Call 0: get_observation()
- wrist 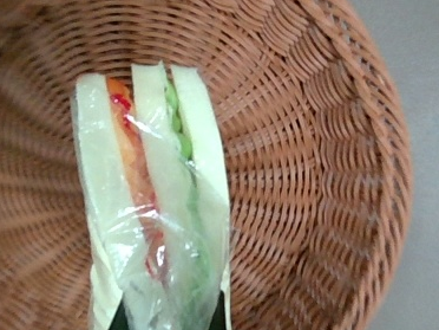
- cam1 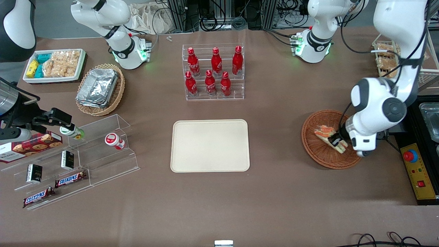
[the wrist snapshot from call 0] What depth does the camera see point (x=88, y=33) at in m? 0.257 m
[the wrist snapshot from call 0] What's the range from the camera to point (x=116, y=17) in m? 0.252 m
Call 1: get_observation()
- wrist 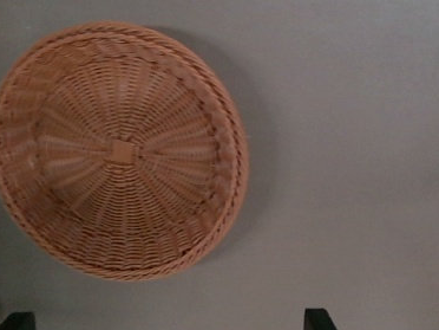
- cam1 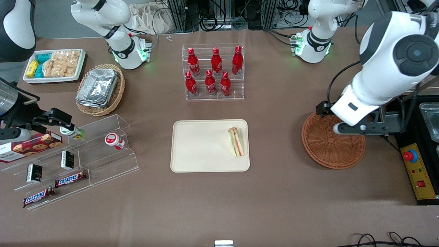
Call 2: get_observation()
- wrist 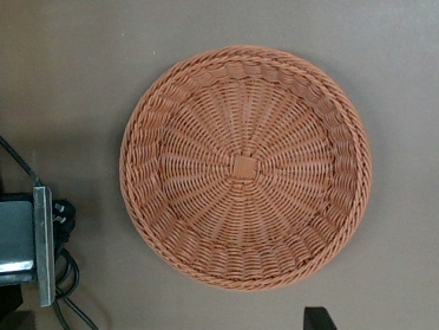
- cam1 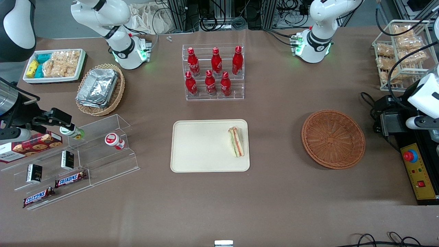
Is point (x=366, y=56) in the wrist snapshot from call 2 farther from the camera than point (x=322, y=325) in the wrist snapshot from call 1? yes
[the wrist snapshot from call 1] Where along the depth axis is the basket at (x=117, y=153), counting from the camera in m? 0.545 m
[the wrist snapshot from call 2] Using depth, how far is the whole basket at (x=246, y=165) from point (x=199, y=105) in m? 0.093 m
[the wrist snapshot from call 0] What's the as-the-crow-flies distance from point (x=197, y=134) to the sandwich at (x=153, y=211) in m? 0.031 m
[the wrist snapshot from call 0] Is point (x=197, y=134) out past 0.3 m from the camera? no
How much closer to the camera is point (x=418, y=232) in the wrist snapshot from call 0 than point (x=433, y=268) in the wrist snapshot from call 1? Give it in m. 0.273 m
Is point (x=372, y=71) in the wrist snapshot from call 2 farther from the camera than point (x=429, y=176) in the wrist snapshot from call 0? yes
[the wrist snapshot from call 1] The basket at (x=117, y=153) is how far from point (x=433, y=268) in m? 0.415 m
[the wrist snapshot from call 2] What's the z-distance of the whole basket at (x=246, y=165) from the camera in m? 0.570 m
